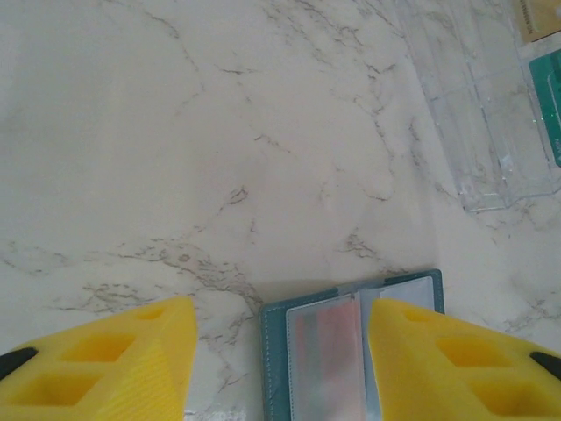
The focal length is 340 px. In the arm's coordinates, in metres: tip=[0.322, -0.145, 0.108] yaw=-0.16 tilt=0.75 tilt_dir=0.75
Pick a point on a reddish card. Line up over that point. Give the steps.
Reddish card: pixel (325, 351)
Where the gripper would land: (192, 273)
Offset right in the picture ≈ 0.078 m
Offset up in the picture ≈ -0.049 m
Picture right, in the arm's axes = (cos(yaw), sin(yaw)) = (cos(-0.16), sin(-0.16)) = (0.987, -0.159)
Picture up, in the arm's axes = (-sin(yaw), cos(yaw)) = (0.159, 0.987)
Move = offset right × picture right + offset up × picture up = 0.078 × (0.987, -0.159) + (-0.049) × (0.159, 0.987) = (0.069, -0.061) m
New position = tip + move = (0.322, -0.145) + (0.069, -0.061) = (0.391, -0.206) m
Length of the move = √(0.069² + (-0.061)²) = 0.092 m
Lined up before the move (within 0.02 m)? 0.092 ≥ 0.02, so no
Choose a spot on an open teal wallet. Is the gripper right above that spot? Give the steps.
Open teal wallet: pixel (351, 351)
Where the gripper would land: (192, 273)
Offset right in the picture ≈ 0.098 m
Offset up in the picture ≈ -0.052 m
Picture right, in the arm's axes = (cos(yaw), sin(yaw)) = (cos(-0.16), sin(-0.16)) = (0.987, -0.159)
Picture up, in the arm's axes = (-sin(yaw), cos(yaw)) = (0.159, 0.987)
Move = offset right × picture right + offset up × picture up = 0.098 × (0.987, -0.159) + (-0.052) × (0.159, 0.987) = (0.088, -0.067) m
New position = tip + move = (0.322, -0.145) + (0.088, -0.067) = (0.410, -0.212) m
Length of the move = √(0.088² + (-0.067)²) = 0.111 m
Lined up (within 0.02 m)? 0.111 ≥ 0.02, so no
